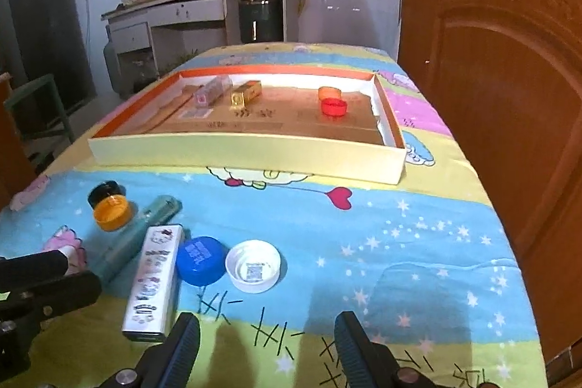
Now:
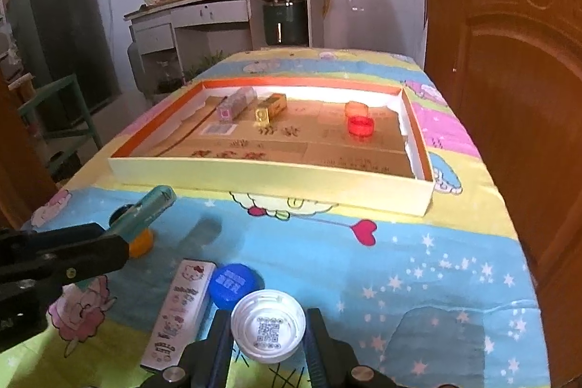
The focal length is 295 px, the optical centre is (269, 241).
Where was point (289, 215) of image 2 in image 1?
[265, 184]
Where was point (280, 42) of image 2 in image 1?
[255, 40]
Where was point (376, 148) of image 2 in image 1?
[349, 126]
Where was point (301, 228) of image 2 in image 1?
[278, 195]
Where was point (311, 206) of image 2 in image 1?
[287, 176]
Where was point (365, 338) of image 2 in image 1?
[347, 292]
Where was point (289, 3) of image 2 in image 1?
[265, 1]
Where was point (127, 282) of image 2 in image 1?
[104, 254]
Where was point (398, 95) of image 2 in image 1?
[371, 80]
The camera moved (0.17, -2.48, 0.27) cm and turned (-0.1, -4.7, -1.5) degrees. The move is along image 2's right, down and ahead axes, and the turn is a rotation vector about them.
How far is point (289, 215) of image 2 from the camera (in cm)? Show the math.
Match in image 1: (265, 184)
Lens distortion: small
Corrected for the turn = (265, 184) rotated by (0.1, 4.7, 1.5) degrees = (291, 184)
Disparity in y = 184 − 215 = -31 px
Pixels from centre = 184 − 241 = -57 px
Depth = (focal length × move down − pixels from centre × move ahead) / disparity = (295 × (-2.48) − (-57) × 0.27) / (-31) = (-731.6 − (-15.39)) / (-31) = -716.21 / (-31) = 23.1 cm
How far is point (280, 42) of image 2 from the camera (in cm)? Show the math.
Match in image 1: (255, 40)
Lens distortion: too large to triangulate
Depth by eye ≈ 139.9 cm
